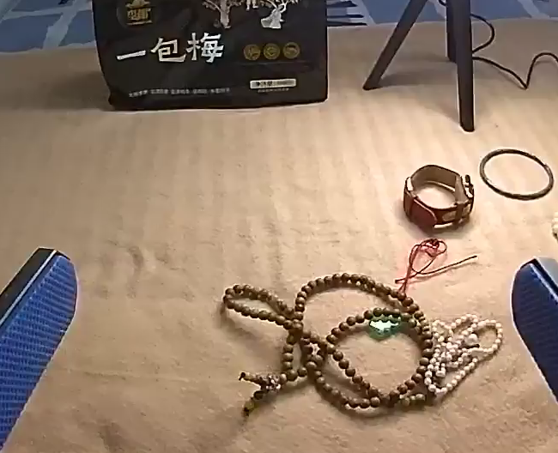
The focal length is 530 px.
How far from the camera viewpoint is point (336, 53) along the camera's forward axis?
60.7 cm

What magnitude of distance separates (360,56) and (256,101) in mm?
157

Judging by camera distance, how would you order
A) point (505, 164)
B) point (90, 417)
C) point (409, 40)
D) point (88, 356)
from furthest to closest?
point (409, 40) > point (505, 164) > point (88, 356) > point (90, 417)

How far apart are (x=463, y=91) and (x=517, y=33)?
0.231m

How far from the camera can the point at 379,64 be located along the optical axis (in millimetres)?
550

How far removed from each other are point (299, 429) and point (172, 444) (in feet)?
0.252

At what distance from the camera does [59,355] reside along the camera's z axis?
0.341 m

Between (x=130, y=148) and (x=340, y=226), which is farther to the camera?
(x=130, y=148)

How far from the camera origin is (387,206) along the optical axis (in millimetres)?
435

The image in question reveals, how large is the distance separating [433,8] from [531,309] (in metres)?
0.736

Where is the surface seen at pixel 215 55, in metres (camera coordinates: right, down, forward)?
(-0.064, -0.171, 0.512)

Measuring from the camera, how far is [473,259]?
39.1cm

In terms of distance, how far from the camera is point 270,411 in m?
0.318

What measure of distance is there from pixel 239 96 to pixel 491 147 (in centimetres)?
26.0

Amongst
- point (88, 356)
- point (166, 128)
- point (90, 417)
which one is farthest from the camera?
point (166, 128)

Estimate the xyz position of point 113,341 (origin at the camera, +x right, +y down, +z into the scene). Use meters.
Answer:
(-0.113, 0.084, 0.352)

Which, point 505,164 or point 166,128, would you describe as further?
point 166,128

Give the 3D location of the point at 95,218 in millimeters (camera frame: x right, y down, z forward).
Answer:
(-154, -3, 431)

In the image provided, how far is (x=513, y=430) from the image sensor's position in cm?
29.6

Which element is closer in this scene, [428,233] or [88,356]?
[88,356]

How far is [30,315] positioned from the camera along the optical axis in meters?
0.095

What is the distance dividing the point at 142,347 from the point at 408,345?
6.98 inches

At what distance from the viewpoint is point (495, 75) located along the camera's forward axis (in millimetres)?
572
